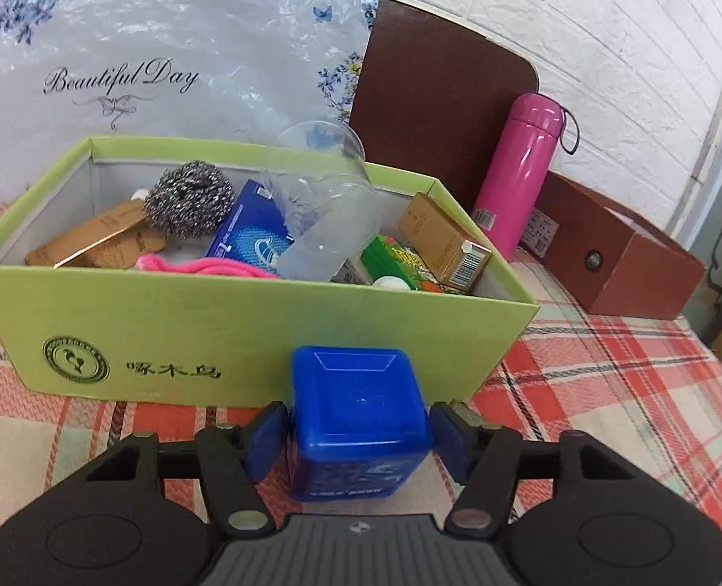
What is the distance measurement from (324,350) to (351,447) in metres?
0.05

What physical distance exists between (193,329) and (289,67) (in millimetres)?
284

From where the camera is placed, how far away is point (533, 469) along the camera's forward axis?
0.09 m

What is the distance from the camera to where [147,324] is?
0.14 m

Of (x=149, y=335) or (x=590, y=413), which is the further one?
(x=590, y=413)

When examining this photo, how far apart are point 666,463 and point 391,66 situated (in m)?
0.45

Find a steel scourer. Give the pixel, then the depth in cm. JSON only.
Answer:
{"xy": [188, 205], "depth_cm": 17.2}

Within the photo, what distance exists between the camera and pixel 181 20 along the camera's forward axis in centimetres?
25.3

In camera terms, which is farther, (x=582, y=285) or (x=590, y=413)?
(x=582, y=285)

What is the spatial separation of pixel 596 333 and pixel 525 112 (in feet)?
0.82

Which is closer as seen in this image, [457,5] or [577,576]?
[577,576]

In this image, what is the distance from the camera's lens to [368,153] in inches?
15.15

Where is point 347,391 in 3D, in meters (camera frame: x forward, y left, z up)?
(0.146, 0.005, -0.039)

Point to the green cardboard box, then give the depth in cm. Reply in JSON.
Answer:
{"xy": [262, 340], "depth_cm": 15.6}

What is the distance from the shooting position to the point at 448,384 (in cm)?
21.0

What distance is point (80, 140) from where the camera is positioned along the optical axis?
28.7cm

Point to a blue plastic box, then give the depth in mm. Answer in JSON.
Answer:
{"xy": [359, 406], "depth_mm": 139}

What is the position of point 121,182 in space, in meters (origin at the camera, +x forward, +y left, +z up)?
(0.235, 0.179, 0.086)

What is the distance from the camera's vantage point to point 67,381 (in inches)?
5.74

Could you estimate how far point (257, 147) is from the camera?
9.89 inches

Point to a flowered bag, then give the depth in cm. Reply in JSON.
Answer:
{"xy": [160, 75], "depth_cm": 27.9}
